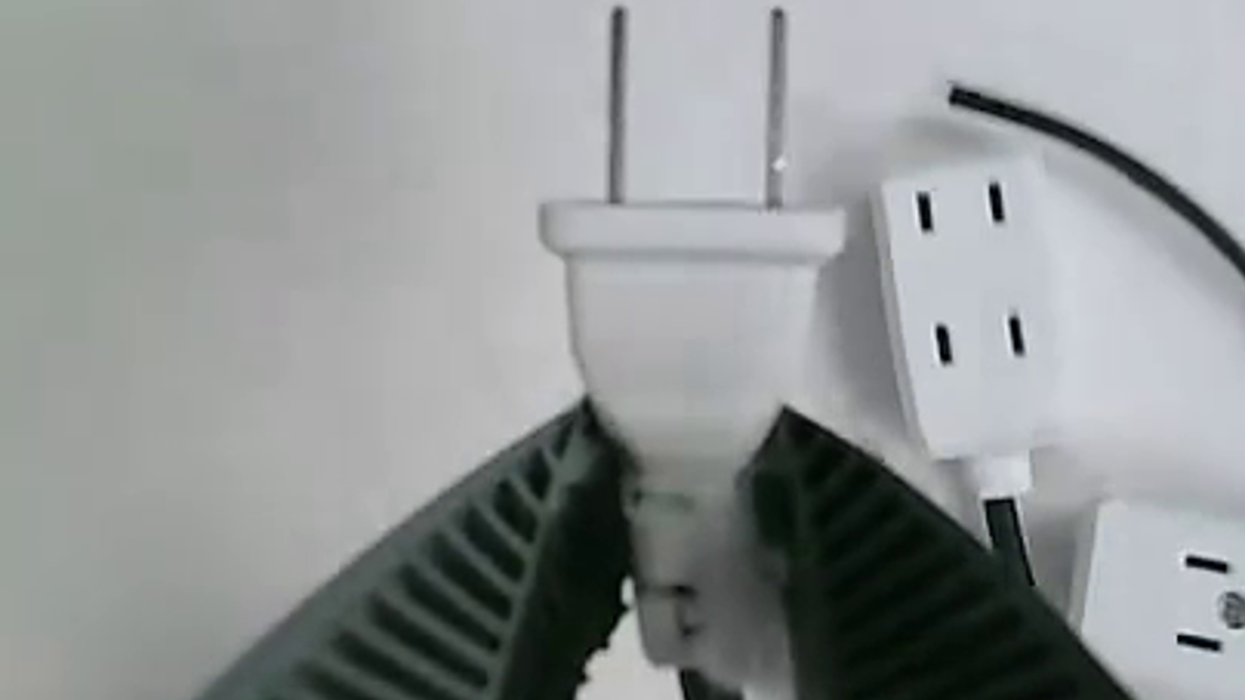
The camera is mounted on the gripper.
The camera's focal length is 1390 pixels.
For the white two-prong plug and the white outlet socket, which is farther from the camera?
The white outlet socket is farther.

Report the longest visible dimension of the white outlet socket.
I'd put the white outlet socket at 5.3 centimetres.

